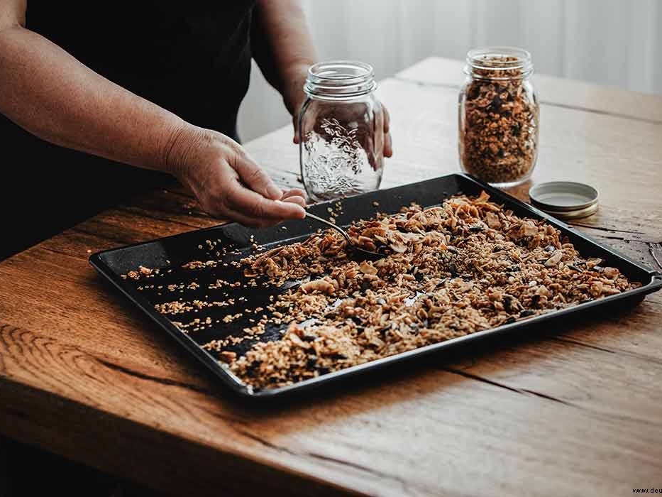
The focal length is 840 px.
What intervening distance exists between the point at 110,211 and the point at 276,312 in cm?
48

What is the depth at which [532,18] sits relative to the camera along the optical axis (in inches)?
106

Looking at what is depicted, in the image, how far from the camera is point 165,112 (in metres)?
1.25

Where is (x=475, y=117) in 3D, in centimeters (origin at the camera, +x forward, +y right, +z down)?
(142, 24, -22)

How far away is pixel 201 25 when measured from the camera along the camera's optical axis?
4.93 feet

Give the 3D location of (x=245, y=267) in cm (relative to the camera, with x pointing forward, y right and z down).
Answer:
(118, -12, 3)

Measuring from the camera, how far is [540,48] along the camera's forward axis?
273cm

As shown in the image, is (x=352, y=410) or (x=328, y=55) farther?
(x=328, y=55)

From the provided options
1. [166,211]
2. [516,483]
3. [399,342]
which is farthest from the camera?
[166,211]

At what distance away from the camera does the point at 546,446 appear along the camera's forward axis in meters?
0.82

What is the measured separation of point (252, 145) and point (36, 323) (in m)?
0.73

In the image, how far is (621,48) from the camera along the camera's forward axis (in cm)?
262

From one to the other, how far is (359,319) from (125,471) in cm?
32

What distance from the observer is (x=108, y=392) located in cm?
92

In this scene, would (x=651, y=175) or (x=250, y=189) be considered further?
(x=651, y=175)

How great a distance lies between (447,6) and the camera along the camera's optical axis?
2.83m

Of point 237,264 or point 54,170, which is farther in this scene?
point 54,170

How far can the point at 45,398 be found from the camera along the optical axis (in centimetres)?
93

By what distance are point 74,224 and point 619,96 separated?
118 centimetres

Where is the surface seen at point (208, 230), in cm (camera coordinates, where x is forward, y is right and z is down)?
(127, -18, -3)

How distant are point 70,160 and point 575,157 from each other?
934 mm

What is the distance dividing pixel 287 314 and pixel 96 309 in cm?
25

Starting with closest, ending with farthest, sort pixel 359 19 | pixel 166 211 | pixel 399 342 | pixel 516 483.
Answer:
pixel 516 483, pixel 399 342, pixel 166 211, pixel 359 19
